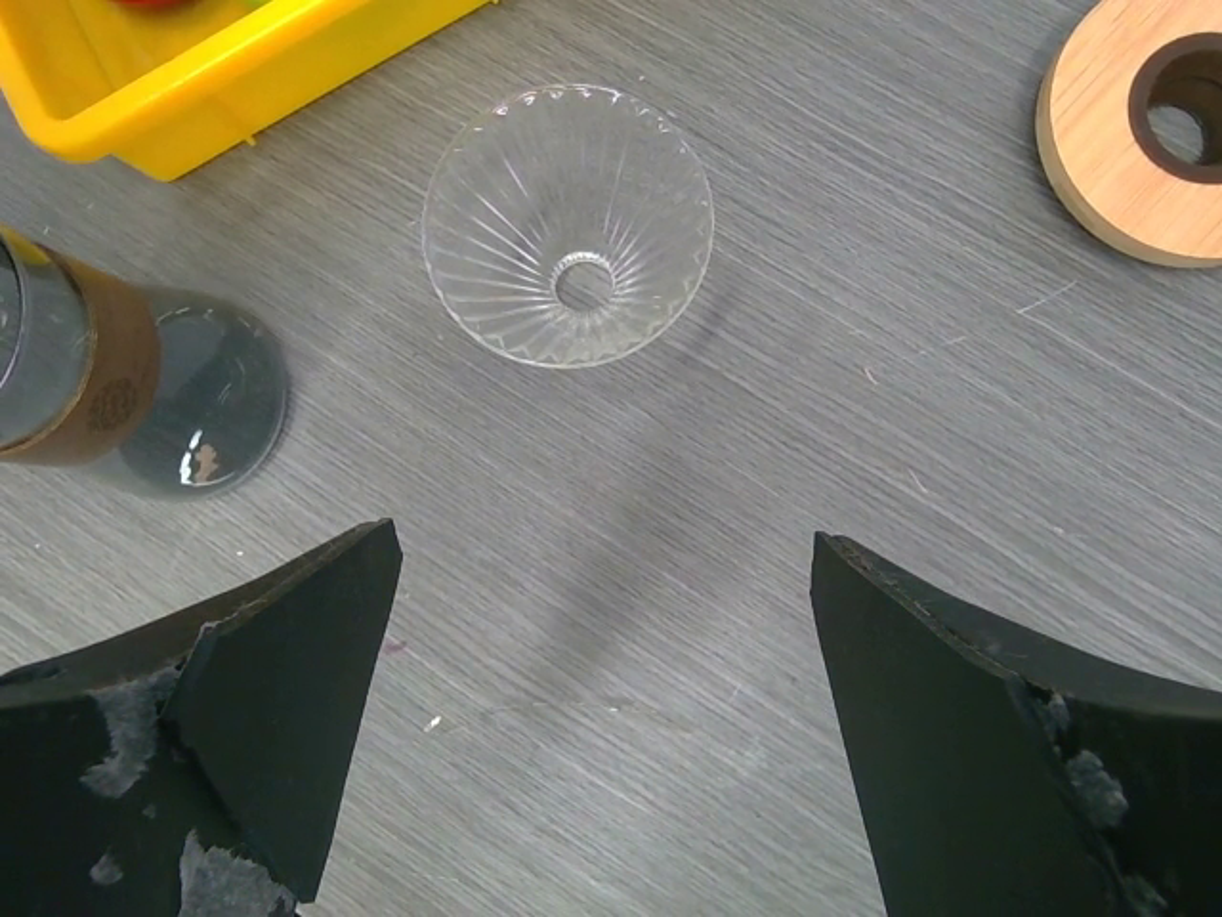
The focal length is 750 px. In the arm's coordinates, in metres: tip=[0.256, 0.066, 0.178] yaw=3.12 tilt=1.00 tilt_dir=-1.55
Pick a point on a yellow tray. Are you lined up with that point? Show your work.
Yellow tray: at (159, 90)
Spot straight below the gripper: (628, 551)
Offset right in the image ≈ -0.173 m
Offset up in the image ≈ 0.166 m
Image right, in the arm's axes = (cos(yaw), sin(yaw)) = (cos(3.12), sin(3.12)) = (-1.000, 0.022)
Image up, in the arm's axes = (-sin(yaw), cos(yaw)) = (-0.022, -1.000)
Move = offset right * image right + offset up * image up = -0.173 * (-1.000, 0.022) + 0.166 * (-0.022, -1.000) = (0.169, -0.170) m
Goal = tip + move = (0.256, 0.066) + (0.169, -0.170) = (0.425, -0.104) m
Distance to move = sqrt(0.169^2 + (-0.170)^2) = 0.240 m
Lined up (within 0.02 m)? 0.240 >= 0.02, so no
